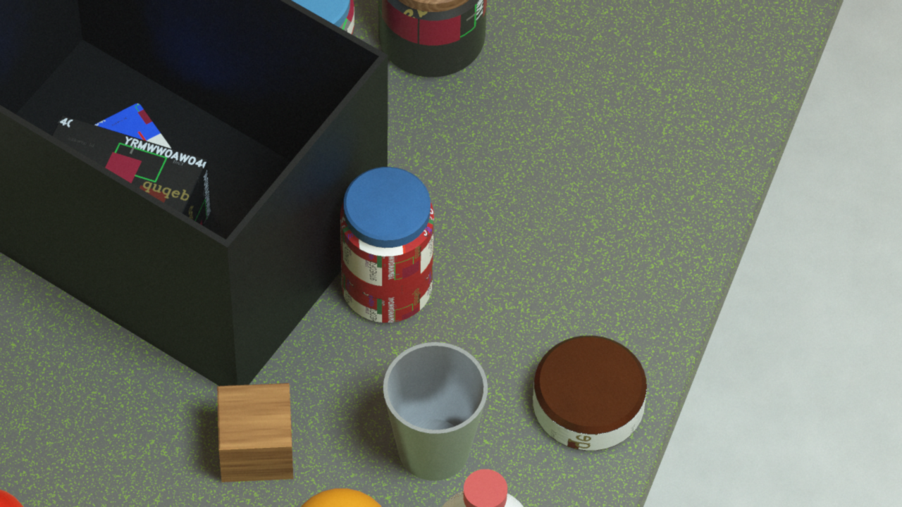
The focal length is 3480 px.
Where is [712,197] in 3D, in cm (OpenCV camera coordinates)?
(20.6, -4.4, 274.8)

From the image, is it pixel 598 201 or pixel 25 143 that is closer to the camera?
pixel 25 143

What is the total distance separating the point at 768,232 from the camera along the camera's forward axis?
3499mm

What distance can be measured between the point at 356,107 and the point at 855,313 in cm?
103.4

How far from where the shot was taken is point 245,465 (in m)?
2.588

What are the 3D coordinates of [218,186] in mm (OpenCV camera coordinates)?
(-183, -52, 2742)

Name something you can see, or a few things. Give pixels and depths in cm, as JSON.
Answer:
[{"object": "cube", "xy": [254, 432], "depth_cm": 257.1}, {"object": "can", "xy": [589, 393], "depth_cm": 261.4}]

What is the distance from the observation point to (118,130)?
2766 mm

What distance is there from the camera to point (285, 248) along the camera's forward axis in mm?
2568

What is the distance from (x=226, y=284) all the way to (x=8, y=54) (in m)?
0.322

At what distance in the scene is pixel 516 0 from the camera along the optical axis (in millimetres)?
2843

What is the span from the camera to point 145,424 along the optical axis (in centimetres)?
263.4

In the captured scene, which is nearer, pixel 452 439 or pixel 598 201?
pixel 452 439

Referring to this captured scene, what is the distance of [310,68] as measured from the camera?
2.622 meters

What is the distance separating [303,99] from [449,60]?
163mm

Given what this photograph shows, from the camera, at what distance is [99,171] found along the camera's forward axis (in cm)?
249.1

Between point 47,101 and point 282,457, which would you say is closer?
point 282,457

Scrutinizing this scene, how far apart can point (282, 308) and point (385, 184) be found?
4.93 inches
